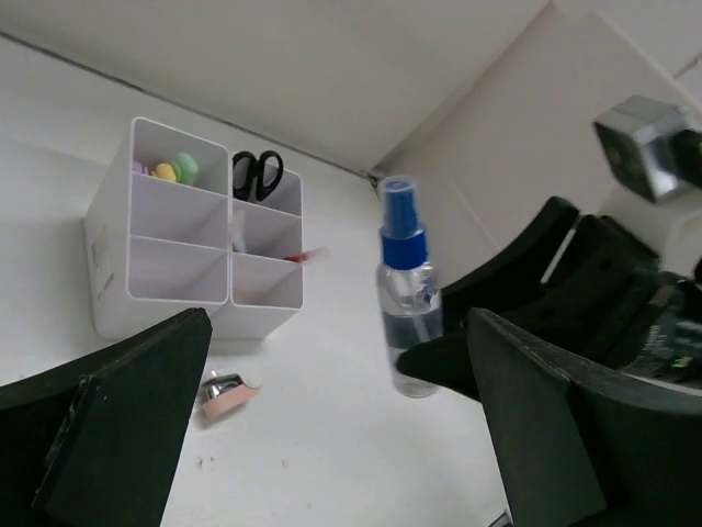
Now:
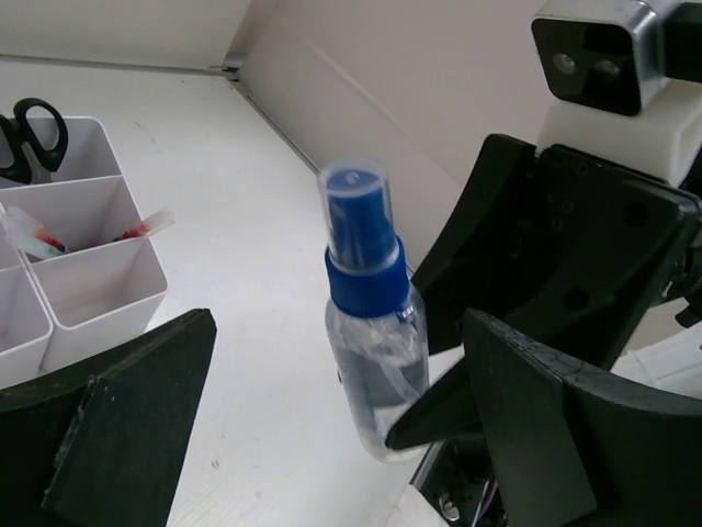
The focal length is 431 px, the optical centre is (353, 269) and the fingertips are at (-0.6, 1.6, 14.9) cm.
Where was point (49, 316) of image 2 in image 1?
[228, 291]
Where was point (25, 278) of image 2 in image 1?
[225, 259]
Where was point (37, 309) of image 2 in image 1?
[224, 282]
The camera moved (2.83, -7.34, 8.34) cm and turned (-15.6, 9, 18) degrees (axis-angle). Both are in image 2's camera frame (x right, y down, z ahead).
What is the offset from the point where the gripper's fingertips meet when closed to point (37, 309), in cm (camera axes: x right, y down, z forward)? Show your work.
Same point in image 1: (224, 282)
Lens distortion: small
Without the rotation = (224, 282) rotated by (15.6, -9, -18) degrees = (136, 216)
Disparity in x = 136 − 37 = 99 px
Pixels from centre = 136 − 353 = -217 px
Depth = (focal length × move right − pixels from centre × move ahead) / disparity = (431 × 2.83 − (-217) × 8.34) / 99 = (1219.73 − (-1809.78)) / 99 = 3029.51 / 99 = 30.6 cm
Right of the camera ≈ -22.8 cm
Down from the camera ≈ 2.8 cm
Offset = (right, down, depth) − fingertips = (-22.8, 2.8, 30.6) − (-0.6, 1.6, 14.9) = (-22.2, 1.2, 15.7) cm
Is that point where the fingertips would close? no
